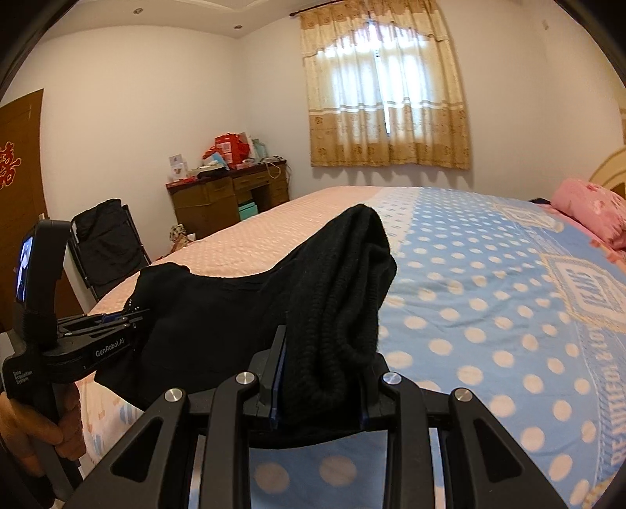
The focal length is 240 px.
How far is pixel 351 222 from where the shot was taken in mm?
113

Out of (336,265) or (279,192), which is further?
(279,192)

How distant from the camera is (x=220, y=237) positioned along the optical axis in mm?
715

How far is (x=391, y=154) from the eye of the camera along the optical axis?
1895 mm

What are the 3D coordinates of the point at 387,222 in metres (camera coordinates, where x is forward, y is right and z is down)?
(0.710, 0.220, -0.145)

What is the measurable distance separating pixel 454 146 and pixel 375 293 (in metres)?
2.14

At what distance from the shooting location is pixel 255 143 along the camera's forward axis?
2.32 metres

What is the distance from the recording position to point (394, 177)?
2.02 metres

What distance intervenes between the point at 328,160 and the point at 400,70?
115.3cm

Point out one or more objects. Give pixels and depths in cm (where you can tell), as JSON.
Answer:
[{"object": "black folding chair", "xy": [106, 247]}, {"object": "wooden desk", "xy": [231, 200], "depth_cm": 186.4}, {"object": "pants", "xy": [219, 313]}, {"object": "curtained window", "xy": [387, 98]}, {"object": "pink pillow", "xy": [591, 208]}]

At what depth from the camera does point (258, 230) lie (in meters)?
0.76

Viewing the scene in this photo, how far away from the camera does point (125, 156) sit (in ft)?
4.45

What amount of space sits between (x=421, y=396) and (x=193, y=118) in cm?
265.4

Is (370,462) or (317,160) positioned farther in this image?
(317,160)

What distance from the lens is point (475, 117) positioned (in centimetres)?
138.0

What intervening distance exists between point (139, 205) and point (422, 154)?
2449 mm

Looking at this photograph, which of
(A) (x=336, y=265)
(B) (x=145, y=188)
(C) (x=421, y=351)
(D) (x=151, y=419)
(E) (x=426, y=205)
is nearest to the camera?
(D) (x=151, y=419)

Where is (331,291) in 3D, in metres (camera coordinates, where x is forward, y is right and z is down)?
(0.094, 0.006, 0.008)
